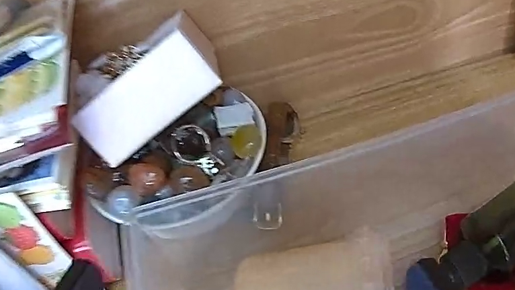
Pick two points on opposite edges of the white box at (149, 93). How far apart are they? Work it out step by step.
Actual span ≈ 3.4 cm
Edge pixels: (128, 68), (173, 122)
Apparent span = √((173 − 128)² + (122 − 68)²) = 70 px
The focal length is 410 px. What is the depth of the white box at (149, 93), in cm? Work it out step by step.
Distance = focal length × actual span ÷ apparent span = 410 × 3.4 ÷ 70 = 19.9 cm
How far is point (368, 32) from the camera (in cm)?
28.5
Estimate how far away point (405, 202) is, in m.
0.226
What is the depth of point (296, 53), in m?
0.281
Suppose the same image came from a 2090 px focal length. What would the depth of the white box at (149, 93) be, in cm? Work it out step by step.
Distance = focal length × actual span ÷ apparent span = 2090 × 3.4 ÷ 70 = 101.5 cm
